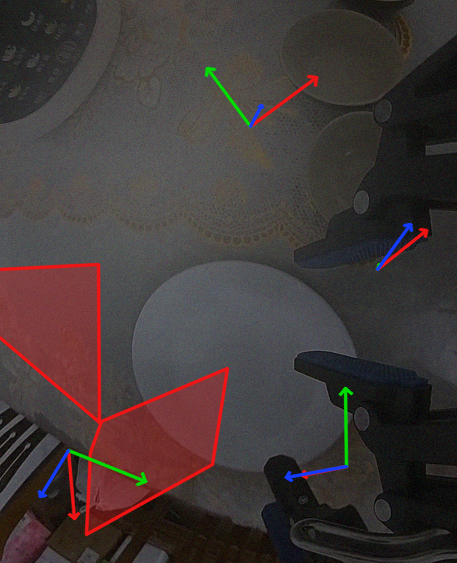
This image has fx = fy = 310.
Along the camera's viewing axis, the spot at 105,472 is 42.6 inches out.
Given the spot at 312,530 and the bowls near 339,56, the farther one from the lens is the bowls near 339,56.
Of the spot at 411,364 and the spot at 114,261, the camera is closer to the spot at 411,364.
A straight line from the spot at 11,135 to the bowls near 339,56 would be 8.5 inches long.
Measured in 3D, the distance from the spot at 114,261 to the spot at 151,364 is 3.0 inches.
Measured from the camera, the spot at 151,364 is 8.1 inches away.
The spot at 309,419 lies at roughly 7.2 inches from the camera.
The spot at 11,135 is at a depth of 6.4 inches.
